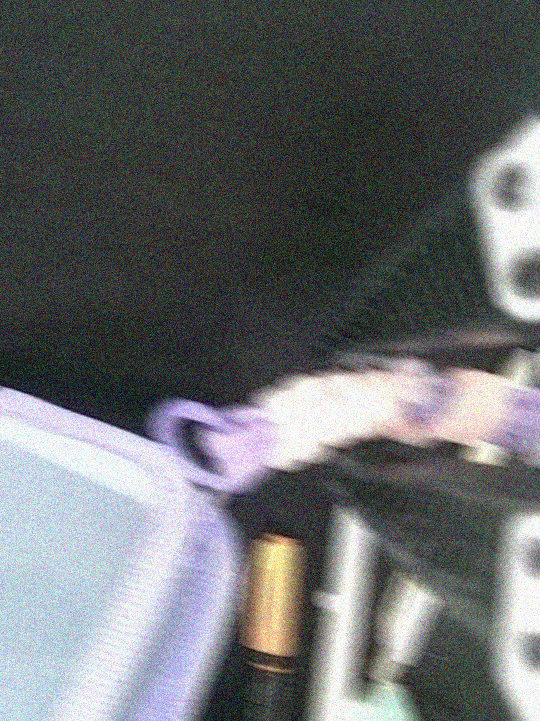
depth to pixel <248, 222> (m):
0.255
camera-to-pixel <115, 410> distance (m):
0.235
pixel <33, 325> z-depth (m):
0.241
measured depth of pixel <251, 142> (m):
0.263
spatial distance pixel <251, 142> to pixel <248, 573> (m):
0.189
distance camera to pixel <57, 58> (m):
0.267
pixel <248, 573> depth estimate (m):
0.224
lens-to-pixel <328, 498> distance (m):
0.231
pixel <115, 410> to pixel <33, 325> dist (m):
0.052
